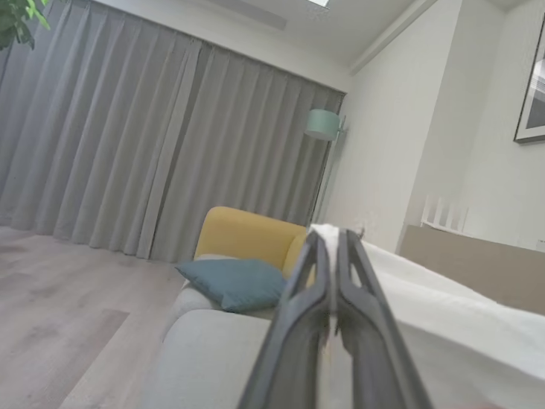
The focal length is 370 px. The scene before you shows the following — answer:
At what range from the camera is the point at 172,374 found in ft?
3.015

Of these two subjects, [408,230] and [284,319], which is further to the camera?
[408,230]

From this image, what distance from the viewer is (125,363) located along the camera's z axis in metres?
1.593

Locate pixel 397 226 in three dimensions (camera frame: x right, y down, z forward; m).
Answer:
(0.643, 0.115, 1.800)

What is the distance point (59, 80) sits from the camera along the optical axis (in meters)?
3.386

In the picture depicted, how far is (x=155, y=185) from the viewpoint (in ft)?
11.450

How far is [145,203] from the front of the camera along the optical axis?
11.435 ft

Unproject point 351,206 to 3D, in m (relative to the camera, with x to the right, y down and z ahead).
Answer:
(0.570, 0.016, 2.591)

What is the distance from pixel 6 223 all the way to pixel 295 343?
396.9 centimetres

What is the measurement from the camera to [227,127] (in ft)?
11.720

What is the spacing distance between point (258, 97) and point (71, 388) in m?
2.867

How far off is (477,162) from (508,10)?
2.826 ft

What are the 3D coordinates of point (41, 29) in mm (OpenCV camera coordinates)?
(-1943, -1484, 3347)

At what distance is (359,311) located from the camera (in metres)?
0.076

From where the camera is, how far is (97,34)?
341.2cm

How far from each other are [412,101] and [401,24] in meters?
0.813

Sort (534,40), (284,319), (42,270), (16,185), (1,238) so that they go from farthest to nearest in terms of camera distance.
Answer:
1. (16,185)
2. (1,238)
3. (42,270)
4. (534,40)
5. (284,319)

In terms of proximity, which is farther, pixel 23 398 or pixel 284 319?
pixel 23 398

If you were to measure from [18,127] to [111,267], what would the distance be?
1513 millimetres

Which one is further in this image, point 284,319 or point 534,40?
point 534,40

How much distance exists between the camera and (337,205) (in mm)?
2921

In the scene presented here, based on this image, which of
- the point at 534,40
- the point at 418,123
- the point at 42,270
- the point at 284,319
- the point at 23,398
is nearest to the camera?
the point at 284,319

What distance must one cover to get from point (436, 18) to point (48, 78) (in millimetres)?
3159
